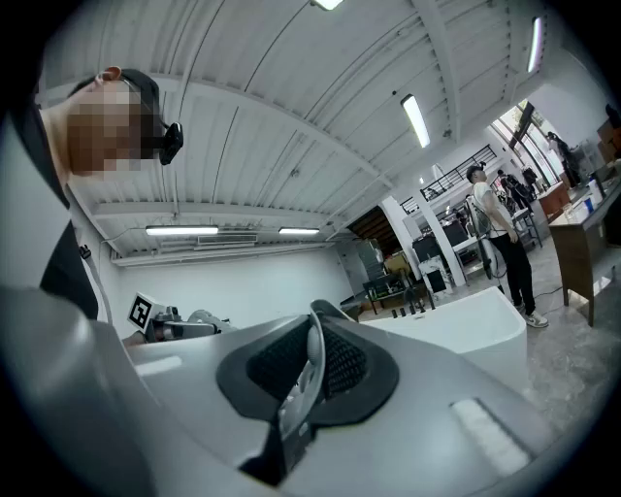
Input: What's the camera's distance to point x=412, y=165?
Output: 276.4 centimeters.
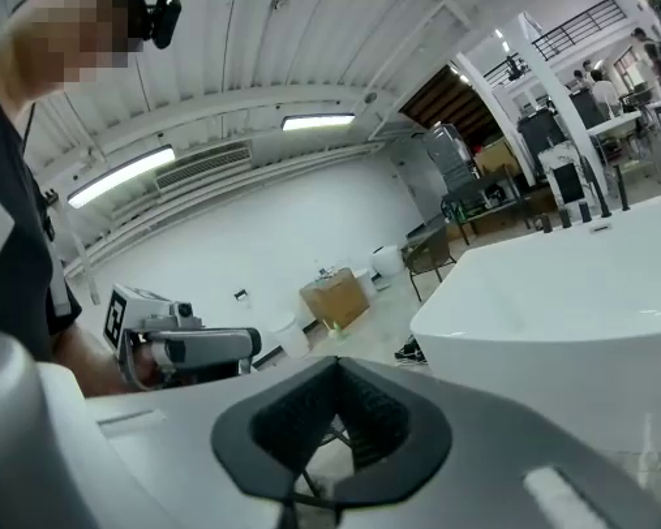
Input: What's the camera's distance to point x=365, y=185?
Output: 385.4 centimeters.
